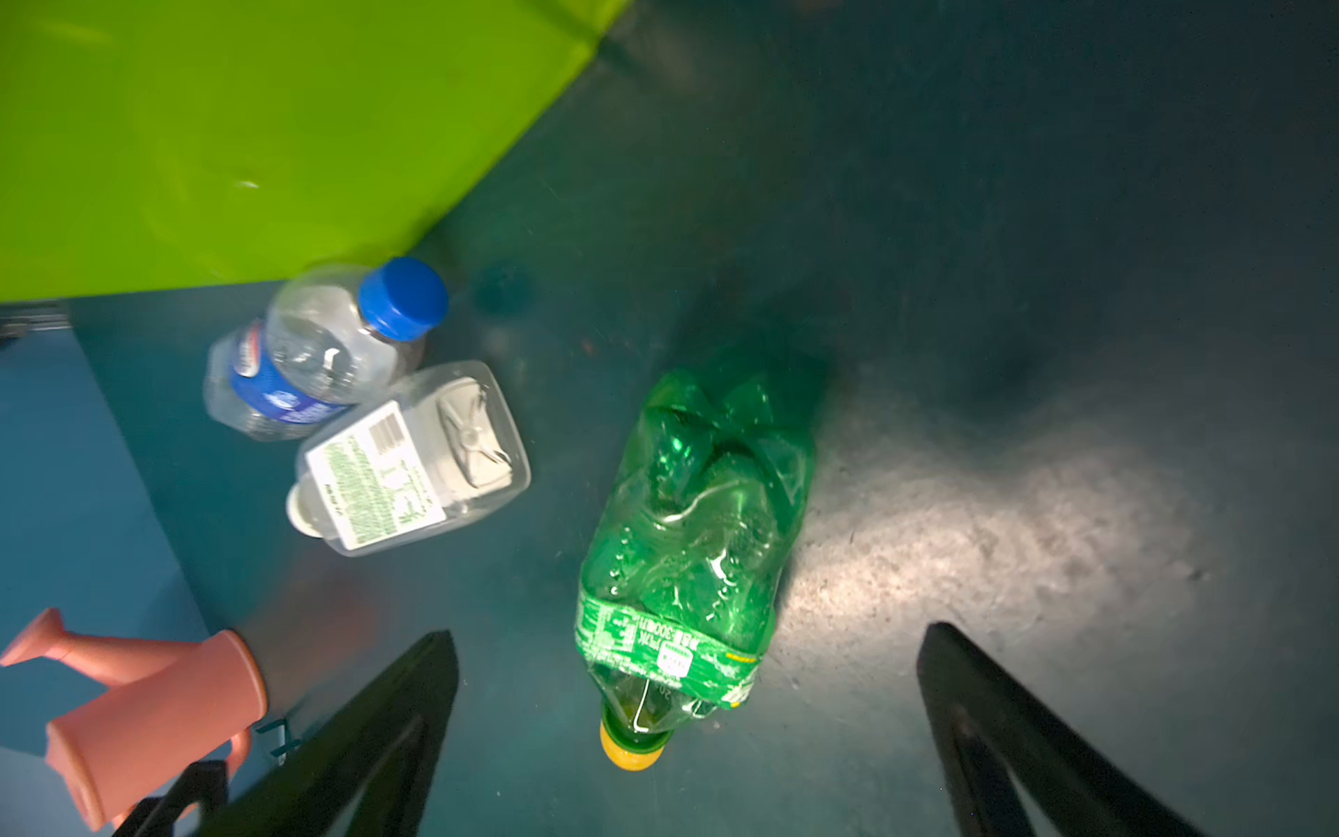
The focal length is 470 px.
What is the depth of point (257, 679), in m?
0.46
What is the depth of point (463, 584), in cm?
26.6
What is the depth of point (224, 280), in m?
0.18
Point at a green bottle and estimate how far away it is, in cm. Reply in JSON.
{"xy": [704, 513], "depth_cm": 12.7}
